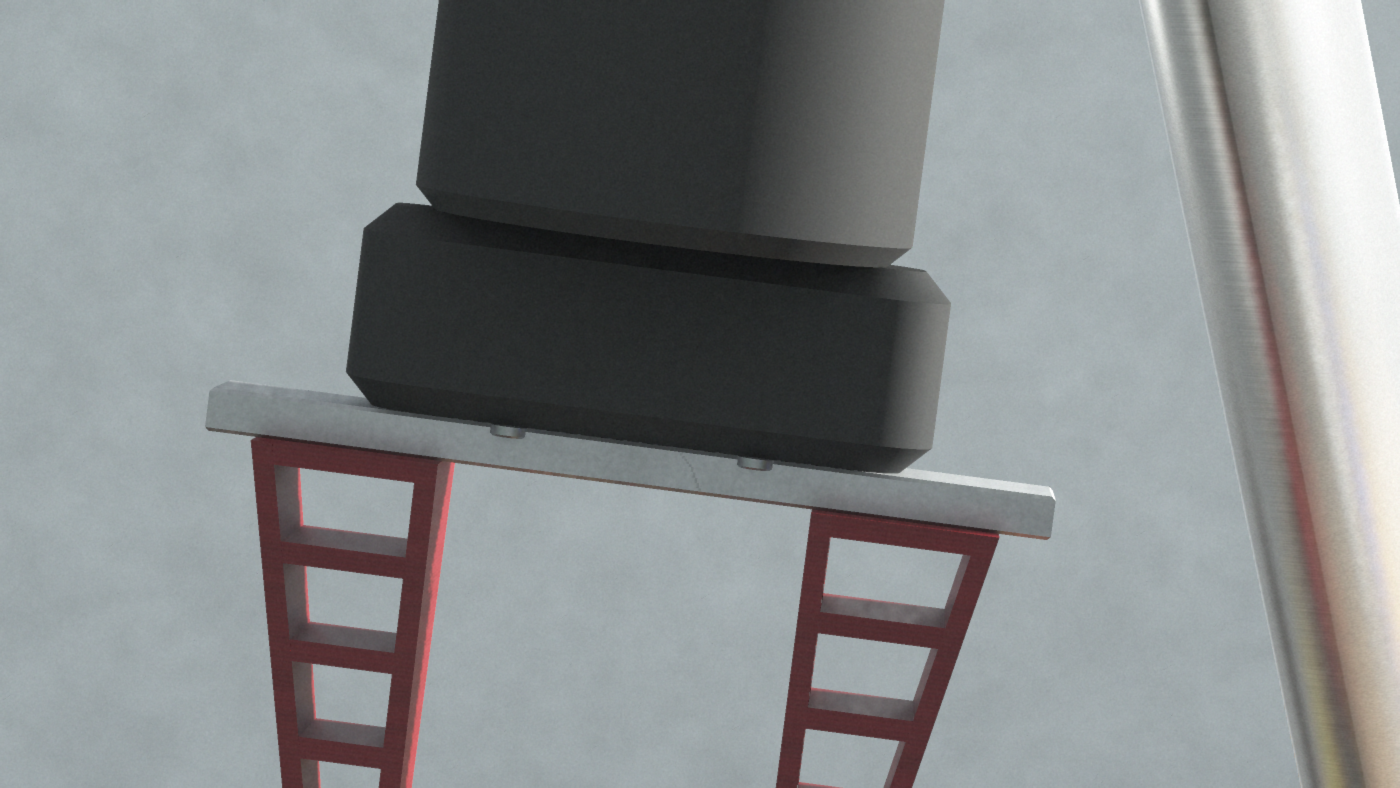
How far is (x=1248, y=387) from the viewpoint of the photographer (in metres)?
1.157

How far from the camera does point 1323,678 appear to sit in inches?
46.51

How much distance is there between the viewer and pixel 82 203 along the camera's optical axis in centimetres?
355.5

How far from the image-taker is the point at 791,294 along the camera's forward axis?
75.7 cm

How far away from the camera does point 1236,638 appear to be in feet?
11.728

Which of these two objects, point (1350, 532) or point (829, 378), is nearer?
point (829, 378)

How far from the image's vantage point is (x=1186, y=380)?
3.513 meters

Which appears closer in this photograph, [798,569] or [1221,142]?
[1221,142]

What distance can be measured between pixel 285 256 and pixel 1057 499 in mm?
515

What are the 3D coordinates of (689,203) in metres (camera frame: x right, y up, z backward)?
(-0.001, 0.025, -0.735)

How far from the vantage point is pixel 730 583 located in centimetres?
360.1

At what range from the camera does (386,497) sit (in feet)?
11.832

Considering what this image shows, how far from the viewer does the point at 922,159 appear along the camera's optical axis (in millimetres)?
765

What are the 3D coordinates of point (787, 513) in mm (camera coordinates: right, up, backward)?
(56, -77, -3578)

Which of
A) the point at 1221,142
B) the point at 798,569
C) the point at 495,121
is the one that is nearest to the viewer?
the point at 495,121

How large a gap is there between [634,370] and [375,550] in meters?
0.044

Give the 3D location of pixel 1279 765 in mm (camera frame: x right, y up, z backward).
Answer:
(374, -240, -3604)

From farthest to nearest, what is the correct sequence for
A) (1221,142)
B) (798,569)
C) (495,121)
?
(798,569)
(1221,142)
(495,121)

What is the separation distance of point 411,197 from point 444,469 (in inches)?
108.85

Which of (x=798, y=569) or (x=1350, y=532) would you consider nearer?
(x=1350, y=532)

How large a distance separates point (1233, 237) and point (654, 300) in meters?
0.401

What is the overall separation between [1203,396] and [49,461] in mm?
748

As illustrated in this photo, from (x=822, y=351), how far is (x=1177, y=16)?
0.381m
